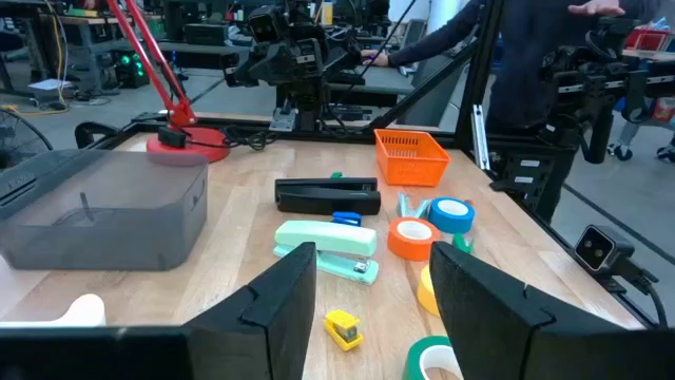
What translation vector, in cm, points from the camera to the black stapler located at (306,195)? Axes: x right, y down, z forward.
(-4.7, 0.3, 47.8)
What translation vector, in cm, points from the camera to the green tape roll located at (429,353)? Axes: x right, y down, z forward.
(7.2, 12.9, 27.5)
